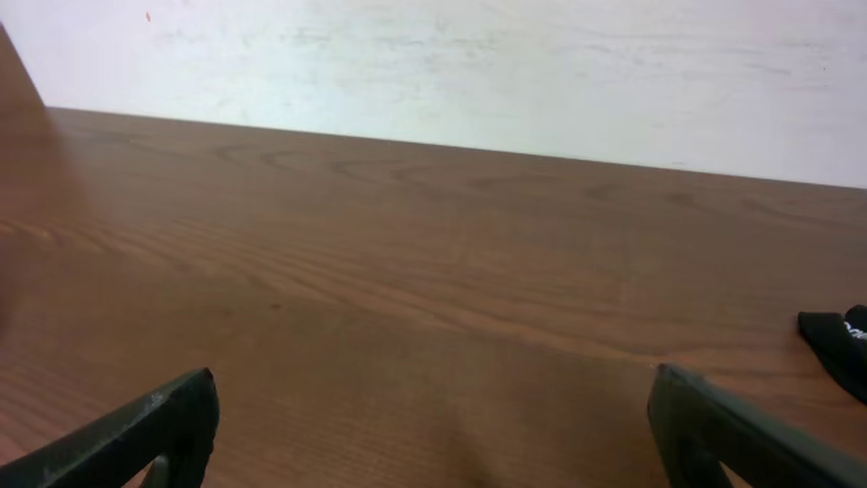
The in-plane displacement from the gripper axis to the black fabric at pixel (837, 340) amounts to 29 cm to the right and 12 cm down.
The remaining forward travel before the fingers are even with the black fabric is 18 cm.
